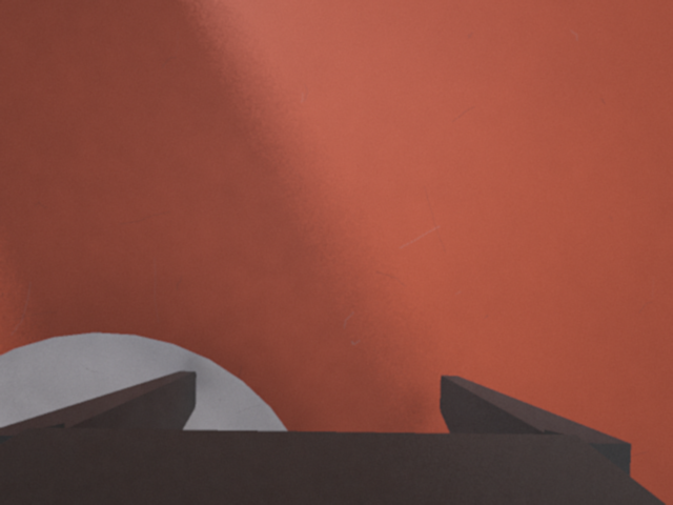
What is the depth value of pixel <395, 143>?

Approximately 14.8 centimeters

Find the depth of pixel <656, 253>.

Approximately 15.1 centimeters

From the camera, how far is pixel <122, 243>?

Approximately 14.3 centimeters

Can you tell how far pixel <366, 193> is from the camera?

Approximately 14.7 centimeters

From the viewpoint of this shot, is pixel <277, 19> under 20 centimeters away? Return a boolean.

True

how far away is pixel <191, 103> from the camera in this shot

Approximately 14.5 centimeters

